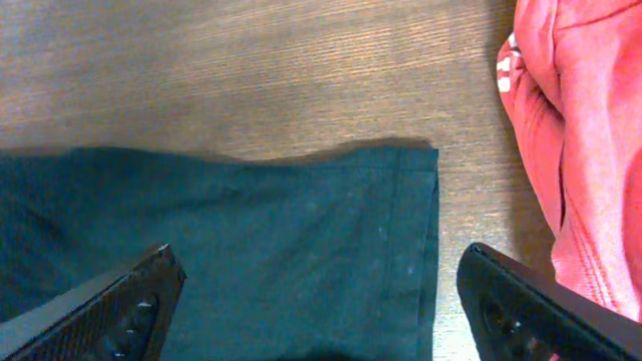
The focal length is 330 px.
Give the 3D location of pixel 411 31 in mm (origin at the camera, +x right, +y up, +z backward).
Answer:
(67, 106, -232)

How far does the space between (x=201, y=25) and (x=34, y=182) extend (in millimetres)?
190

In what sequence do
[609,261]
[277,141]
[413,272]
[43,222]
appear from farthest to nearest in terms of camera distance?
1. [43,222]
2. [277,141]
3. [413,272]
4. [609,261]

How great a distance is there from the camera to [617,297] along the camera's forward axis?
0.157 m

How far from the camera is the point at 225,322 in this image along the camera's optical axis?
0.232 m

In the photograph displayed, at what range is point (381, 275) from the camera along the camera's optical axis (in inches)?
8.59

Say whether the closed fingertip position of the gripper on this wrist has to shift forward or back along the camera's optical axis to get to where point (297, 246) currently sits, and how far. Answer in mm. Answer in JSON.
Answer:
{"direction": "forward", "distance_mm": 134}

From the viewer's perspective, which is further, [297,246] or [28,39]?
[28,39]

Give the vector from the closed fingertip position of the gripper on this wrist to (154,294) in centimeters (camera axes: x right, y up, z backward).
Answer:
(-4.4, 0.3, 0.6)

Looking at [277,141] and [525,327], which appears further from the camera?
[277,141]

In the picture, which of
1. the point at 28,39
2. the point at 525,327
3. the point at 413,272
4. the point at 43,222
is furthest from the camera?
the point at 28,39

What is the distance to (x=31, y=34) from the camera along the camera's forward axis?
0.285 metres

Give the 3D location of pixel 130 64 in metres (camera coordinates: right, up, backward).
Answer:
(-0.154, 0.094, -0.266)

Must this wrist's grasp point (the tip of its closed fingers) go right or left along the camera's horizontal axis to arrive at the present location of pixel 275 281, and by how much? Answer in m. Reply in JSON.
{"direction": "left", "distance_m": 0.030}

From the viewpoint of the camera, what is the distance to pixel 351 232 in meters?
0.224

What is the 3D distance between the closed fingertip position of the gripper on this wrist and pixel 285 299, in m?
0.143

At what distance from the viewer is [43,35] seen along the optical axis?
0.927 feet

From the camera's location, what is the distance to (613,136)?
0.165 m

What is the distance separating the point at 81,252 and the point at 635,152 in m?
0.367

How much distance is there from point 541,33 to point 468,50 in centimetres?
4.3

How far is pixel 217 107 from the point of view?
250mm

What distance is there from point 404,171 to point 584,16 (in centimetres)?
13.1

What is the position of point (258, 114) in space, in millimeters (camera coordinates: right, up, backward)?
(-45, 48, -244)

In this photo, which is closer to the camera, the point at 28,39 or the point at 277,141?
the point at 277,141

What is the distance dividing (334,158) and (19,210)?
0.265 metres

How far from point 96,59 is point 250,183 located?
174 mm

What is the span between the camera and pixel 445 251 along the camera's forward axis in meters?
0.213
